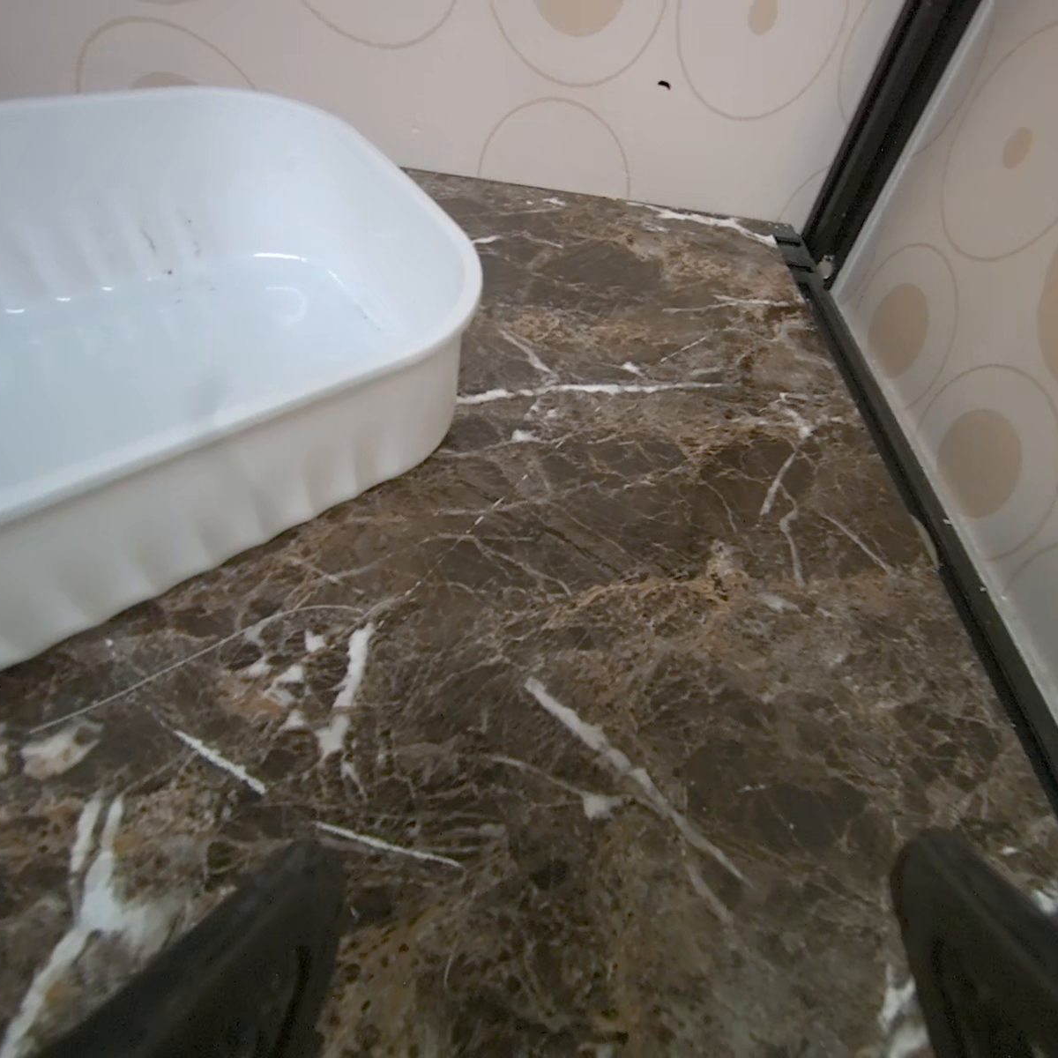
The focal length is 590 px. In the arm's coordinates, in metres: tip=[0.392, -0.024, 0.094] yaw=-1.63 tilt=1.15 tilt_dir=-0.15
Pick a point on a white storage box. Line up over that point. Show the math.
White storage box: at (142, 514)
Going straight down, the gripper lands at: (556, 932)
Offset right in the image ≈ -0.120 m
Offset up in the image ≈ 0.076 m
Image right, in the arm's axes = (cos(yaw), sin(yaw)) = (cos(-1.63), sin(-1.63)) = (-0.059, -0.998)
Image up, in the arm's axes = (-sin(yaw), cos(yaw)) = (0.998, -0.059)
Move = offset right × image right + offset up × image up = -0.120 × (-0.059, -0.998) + 0.076 × (0.998, -0.059) = (0.083, 0.115) m
New position = tip + move = (0.392, -0.024) + (0.083, 0.115) = (0.475, 0.091) m
Length of the move = √(0.083² + 0.115²) = 0.142 m
Lined up before the move (within 0.02 m)? 0.142 ≥ 0.02, so no
